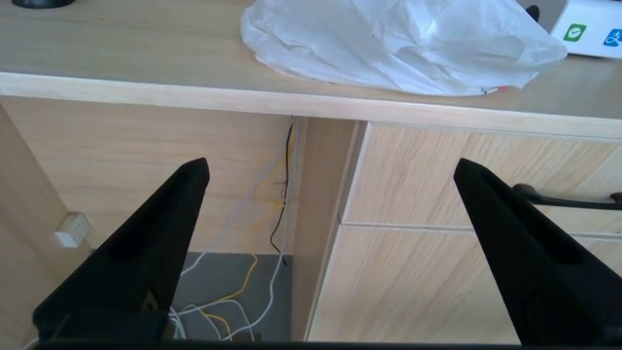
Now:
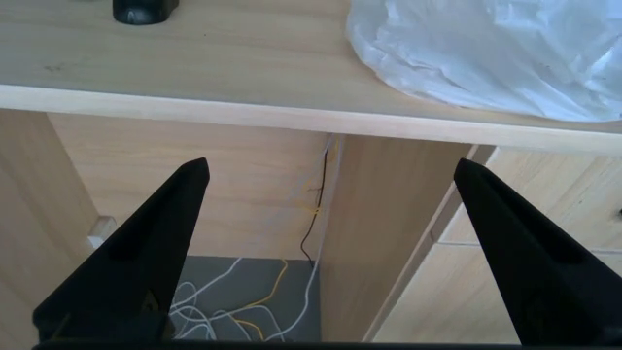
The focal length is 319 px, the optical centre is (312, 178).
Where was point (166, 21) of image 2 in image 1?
[67, 6]
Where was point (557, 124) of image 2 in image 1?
[418, 99]
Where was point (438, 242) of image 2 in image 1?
[342, 223]
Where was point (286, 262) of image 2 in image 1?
[256, 257]
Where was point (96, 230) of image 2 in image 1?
[64, 226]
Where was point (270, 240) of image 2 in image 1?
[241, 235]
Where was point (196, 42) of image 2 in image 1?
[88, 25]
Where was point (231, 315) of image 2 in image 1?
[201, 309]
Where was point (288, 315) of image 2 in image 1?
[256, 309]
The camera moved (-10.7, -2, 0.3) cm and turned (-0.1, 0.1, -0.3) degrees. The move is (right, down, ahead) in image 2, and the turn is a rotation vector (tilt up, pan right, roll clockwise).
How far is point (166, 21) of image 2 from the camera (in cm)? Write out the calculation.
Match in image 1: (67, 6)
Lens distortion: small
Corrected for the turn = (67, 6) rotated by (0.1, -0.1, 0.3) degrees = (67, 4)
Parallax in x = 67 − 166 = -99 px
Pixels from centre = 67 − 312 = -245 px
Depth = (focal length × move right − pixels from centre × move ahead) / parallax = (319 × (-10.7) − (-245) × 0.3) / (-99) = (-3413.3 − (-73.5)) / (-99) = -3339.8 / (-99) = 33.7 cm
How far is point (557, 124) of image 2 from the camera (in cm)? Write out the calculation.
Match in image 1: (418, 99)
Lens distortion: small
Corrected for the turn = (418, 99) rotated by (0.1, -0.1, 0.3) degrees = (418, 99)
Parallax in x = 418 − 557 = -139 px
Pixels from centre = 418 − 312 = 106 px
Depth = (focal length × move right − pixels from centre × move ahead) / parallax = (319 × (-10.7) − 106 × 0.3) / (-139) = (-3413.3 − 31.8) / (-139) = -3445.1 / (-139) = 24.8 cm
